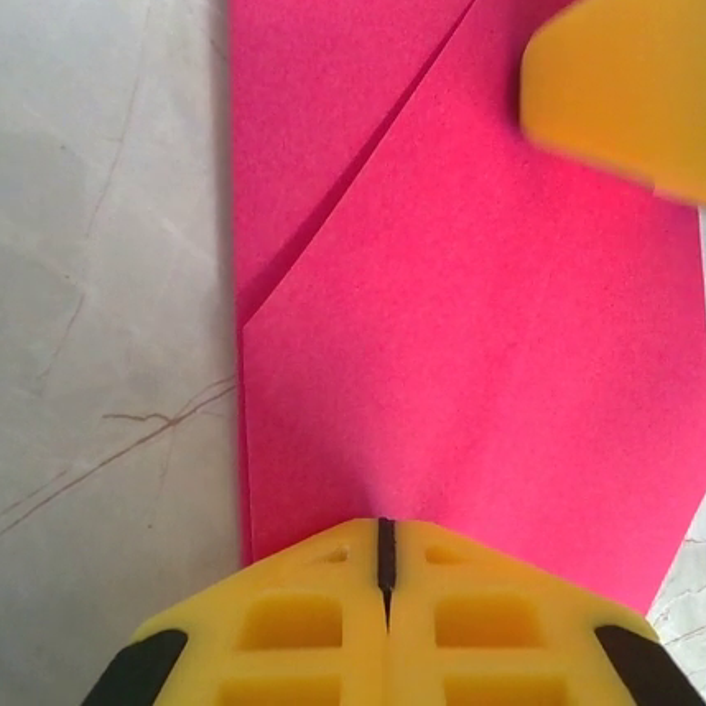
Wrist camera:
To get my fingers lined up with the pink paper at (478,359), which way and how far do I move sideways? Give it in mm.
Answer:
14 millimetres right
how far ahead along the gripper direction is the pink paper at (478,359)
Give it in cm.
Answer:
2.0 centimetres
